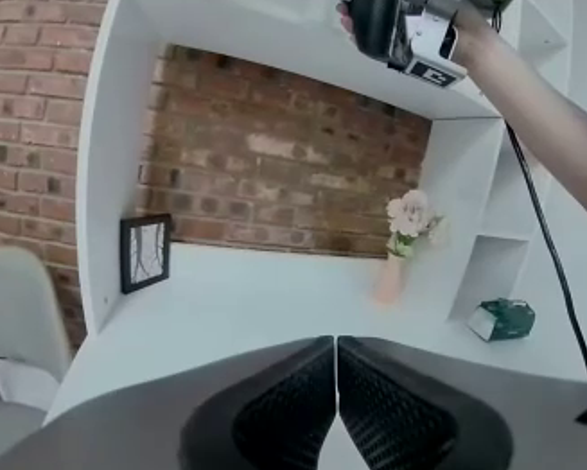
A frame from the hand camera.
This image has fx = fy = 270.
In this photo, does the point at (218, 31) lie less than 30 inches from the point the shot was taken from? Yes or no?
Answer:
yes
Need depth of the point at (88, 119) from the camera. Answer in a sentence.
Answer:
The camera's distance to the point at (88, 119) comes out to 11.5 inches.
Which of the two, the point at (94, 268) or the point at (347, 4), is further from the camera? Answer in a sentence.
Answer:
Between the point at (94, 268) and the point at (347, 4), the greater distance from the camera belongs to the point at (94, 268).
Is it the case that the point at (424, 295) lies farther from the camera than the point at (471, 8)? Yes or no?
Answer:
yes
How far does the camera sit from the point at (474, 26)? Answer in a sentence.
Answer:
The camera is separated from the point at (474, 26) by 7.2 inches.
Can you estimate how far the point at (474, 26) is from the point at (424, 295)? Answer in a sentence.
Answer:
The point at (474, 26) lies at a distance from the point at (424, 295) of about 24.0 inches.
